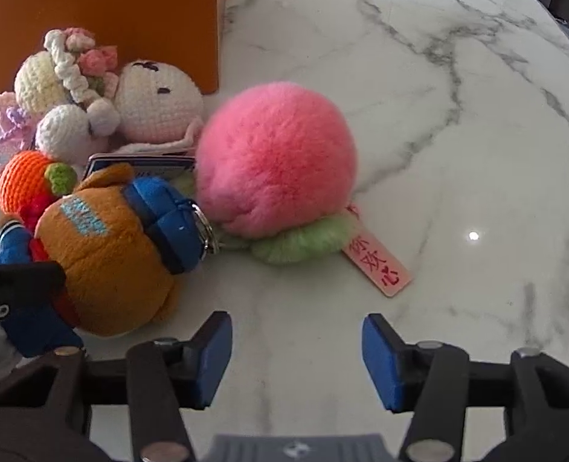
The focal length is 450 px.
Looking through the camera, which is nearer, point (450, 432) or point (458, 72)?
point (450, 432)

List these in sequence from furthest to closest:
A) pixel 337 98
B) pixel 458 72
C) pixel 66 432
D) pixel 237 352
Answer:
pixel 458 72
pixel 337 98
pixel 237 352
pixel 66 432

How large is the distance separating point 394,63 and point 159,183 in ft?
0.821

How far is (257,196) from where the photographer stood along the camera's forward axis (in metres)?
0.201

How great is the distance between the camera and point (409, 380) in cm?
9.3

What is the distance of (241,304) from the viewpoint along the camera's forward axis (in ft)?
0.729

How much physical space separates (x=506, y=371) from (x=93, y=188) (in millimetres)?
181

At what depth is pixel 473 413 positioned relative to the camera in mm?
193

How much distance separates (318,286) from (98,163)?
5.07 inches

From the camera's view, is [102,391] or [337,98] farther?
[337,98]

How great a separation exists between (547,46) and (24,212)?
0.517 m

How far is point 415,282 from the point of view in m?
0.235

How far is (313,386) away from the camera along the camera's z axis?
20.0cm

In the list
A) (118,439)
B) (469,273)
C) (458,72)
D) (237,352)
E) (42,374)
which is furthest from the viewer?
(458,72)

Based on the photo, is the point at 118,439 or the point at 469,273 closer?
the point at 118,439

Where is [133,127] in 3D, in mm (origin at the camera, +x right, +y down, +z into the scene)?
(-86, -58, 243)

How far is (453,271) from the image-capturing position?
0.241m

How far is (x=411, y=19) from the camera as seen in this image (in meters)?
0.410

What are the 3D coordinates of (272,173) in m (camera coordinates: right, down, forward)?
(-0.005, -0.025, 0.196)

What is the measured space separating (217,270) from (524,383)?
17.9cm

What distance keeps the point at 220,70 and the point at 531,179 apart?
0.247 m

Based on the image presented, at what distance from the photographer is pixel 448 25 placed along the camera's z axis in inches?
16.21

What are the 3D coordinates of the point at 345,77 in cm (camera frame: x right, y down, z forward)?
(4.7, -11.9, 33.7)
